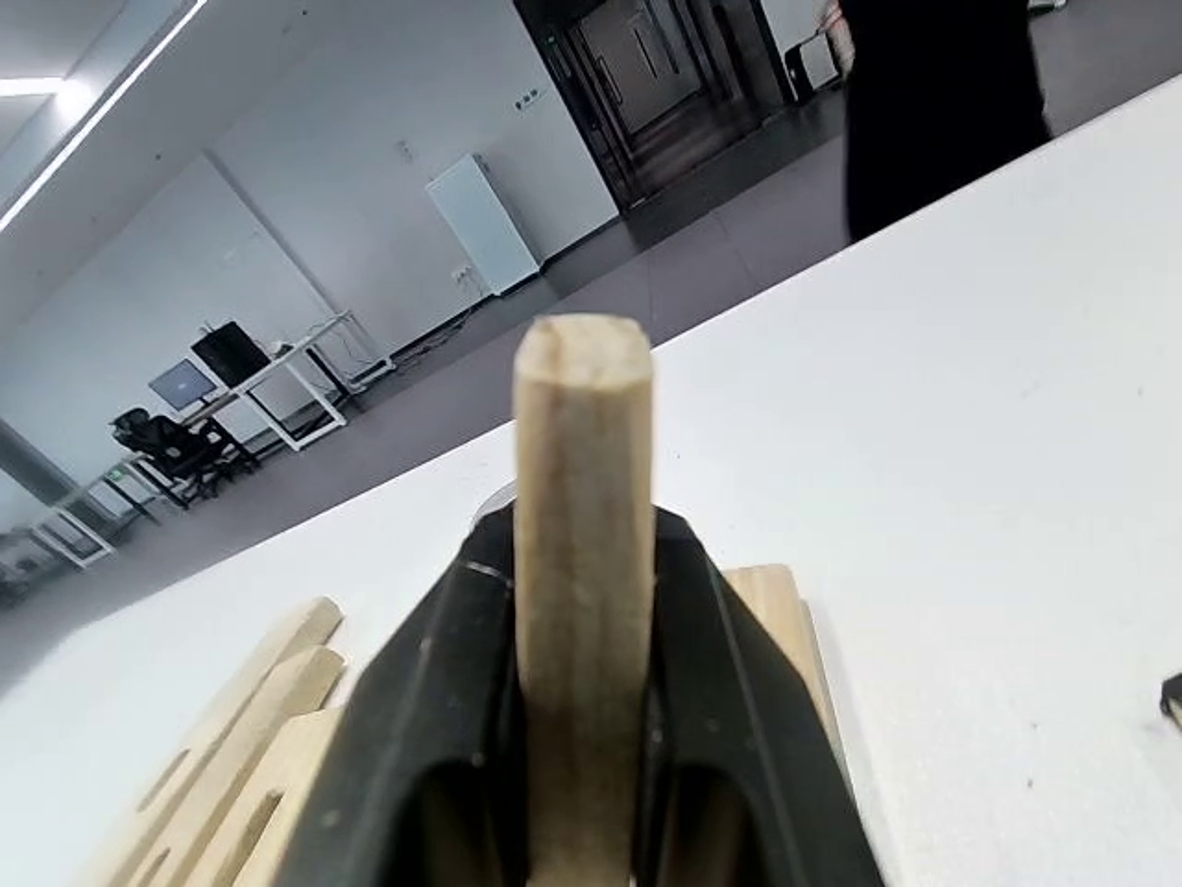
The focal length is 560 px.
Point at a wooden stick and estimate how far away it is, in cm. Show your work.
Location: (560, 627)
Edge pixels: (517, 602), (650, 601)
Size in the image = √((650 − 517)² + (602 − 601)²) = 133 px
Physical size ≈ 1.4 cm
Depth = focal length × physical size / size in the image = 560 × 1.4 / 133 = 5.9 cm
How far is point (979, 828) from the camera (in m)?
0.111
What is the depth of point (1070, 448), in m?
0.169
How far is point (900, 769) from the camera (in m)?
0.127
